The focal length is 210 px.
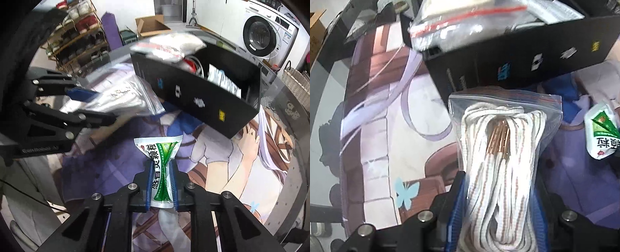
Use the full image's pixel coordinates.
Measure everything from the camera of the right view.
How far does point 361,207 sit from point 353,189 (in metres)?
0.02

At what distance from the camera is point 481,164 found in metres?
0.11

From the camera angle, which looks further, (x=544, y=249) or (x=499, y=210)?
(x=499, y=210)

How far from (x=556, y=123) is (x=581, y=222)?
7.8 centimetres

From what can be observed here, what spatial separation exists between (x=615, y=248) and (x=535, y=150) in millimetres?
68

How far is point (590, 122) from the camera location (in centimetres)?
13.6

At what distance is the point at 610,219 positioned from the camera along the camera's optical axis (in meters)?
0.12

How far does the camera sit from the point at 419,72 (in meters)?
0.20

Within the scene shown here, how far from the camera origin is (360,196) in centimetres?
16.2

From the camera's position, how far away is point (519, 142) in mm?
110

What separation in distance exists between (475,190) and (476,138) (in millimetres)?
29

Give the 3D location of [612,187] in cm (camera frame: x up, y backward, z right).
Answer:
(-5.2, -13.2, 11.9)

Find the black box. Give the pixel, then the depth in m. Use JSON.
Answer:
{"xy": [533, 61], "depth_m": 0.144}

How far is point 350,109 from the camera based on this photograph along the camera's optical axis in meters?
0.20

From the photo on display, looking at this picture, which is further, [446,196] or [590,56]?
[590,56]

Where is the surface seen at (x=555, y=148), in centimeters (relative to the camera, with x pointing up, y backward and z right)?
(-1.8, -15.4, 7.2)

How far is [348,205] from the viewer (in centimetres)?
16.0

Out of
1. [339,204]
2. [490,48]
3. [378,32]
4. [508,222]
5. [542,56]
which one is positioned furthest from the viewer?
[378,32]
